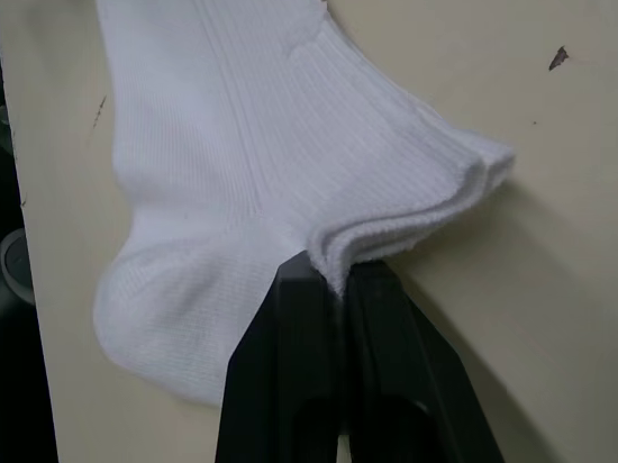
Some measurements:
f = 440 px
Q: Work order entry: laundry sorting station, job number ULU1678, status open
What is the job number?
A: The job number is ULU1678.
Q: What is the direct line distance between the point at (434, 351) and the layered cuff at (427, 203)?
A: 2.9 cm
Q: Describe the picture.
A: A black gripper pinches the edge of a white ribbed piece of fabric that looks like a sock, above a marked cream surface.
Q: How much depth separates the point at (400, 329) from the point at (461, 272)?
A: 2.3 cm
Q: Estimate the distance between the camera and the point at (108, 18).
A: 17.4 cm
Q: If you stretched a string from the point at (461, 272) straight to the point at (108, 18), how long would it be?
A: 17.1 cm
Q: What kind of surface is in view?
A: A scuffed, cream-colored flat surface
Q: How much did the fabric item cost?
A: Can't tell from the photo
